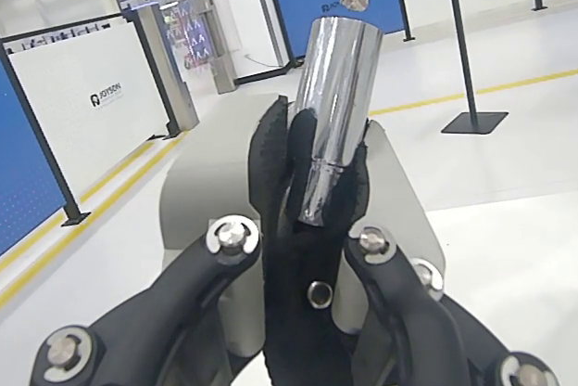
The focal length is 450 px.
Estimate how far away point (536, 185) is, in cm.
177.1
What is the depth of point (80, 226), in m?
2.712
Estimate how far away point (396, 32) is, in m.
5.253
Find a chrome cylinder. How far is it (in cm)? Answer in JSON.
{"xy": [345, 46], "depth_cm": 11.1}
